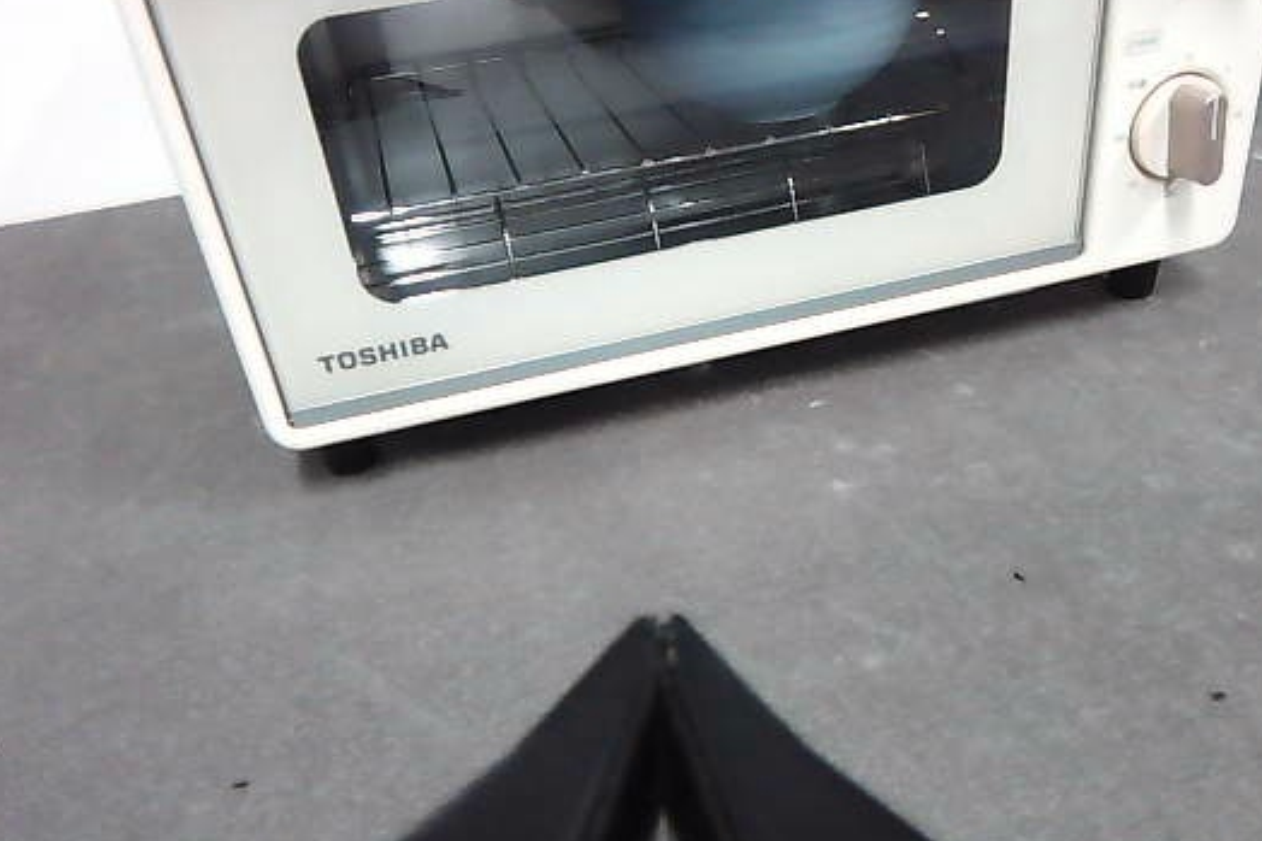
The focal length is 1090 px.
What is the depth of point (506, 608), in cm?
33.0
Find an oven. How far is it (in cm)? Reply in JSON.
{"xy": [911, 78], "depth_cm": 36.2}
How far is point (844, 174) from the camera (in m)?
0.375
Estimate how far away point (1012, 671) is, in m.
0.287
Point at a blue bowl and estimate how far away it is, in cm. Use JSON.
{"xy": [771, 44], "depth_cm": 34.6}
